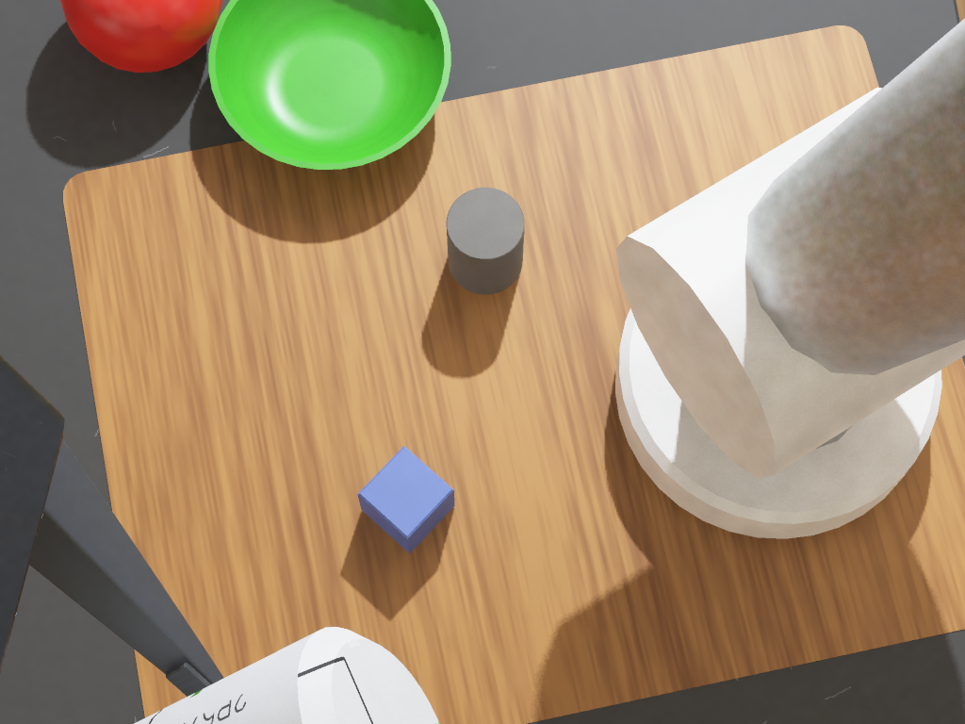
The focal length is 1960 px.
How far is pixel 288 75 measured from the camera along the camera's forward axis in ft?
2.984

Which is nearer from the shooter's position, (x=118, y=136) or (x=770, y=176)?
(x=770, y=176)

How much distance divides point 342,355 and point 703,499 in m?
0.174

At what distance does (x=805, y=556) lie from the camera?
84.2 centimetres

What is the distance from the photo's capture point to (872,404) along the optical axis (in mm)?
718

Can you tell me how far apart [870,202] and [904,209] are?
25 millimetres

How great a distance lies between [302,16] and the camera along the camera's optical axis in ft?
3.002

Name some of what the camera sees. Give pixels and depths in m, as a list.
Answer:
- bowl [329,76]: 0.909 m
- cylinder [485,240]: 0.841 m

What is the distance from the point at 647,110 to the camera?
0.908 metres

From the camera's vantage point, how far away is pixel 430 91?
0.890 metres

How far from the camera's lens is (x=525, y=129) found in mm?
905

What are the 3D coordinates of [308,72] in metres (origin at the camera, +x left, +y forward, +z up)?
(0.081, 0.910, 0.135)

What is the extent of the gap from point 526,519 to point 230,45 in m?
0.256

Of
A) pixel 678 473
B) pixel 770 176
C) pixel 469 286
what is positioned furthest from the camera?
pixel 469 286

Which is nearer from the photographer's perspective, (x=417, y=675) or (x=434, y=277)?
(x=417, y=675)

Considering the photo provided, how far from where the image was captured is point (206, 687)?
51.6 cm

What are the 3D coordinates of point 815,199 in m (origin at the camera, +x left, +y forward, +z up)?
(-0.103, 0.604, 0.050)
